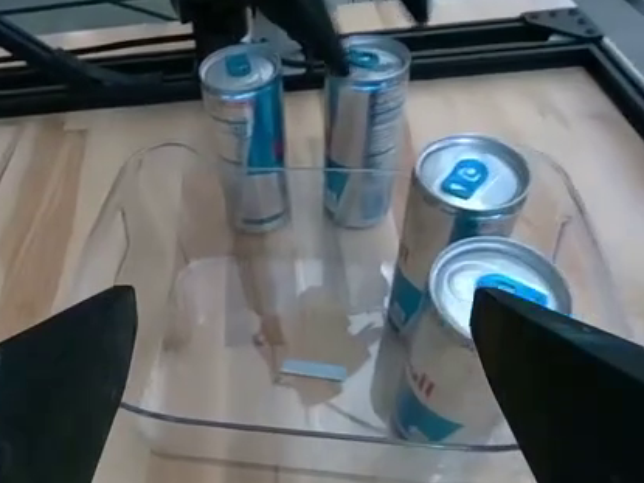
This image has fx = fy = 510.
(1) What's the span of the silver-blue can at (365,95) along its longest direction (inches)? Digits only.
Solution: 5.6
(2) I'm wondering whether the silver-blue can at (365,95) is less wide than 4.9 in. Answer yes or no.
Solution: yes
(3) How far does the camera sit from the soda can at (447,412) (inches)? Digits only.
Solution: 8.6
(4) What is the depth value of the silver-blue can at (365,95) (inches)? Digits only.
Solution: 12.1
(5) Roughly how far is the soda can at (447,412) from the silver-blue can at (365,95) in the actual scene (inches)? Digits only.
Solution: 7.2
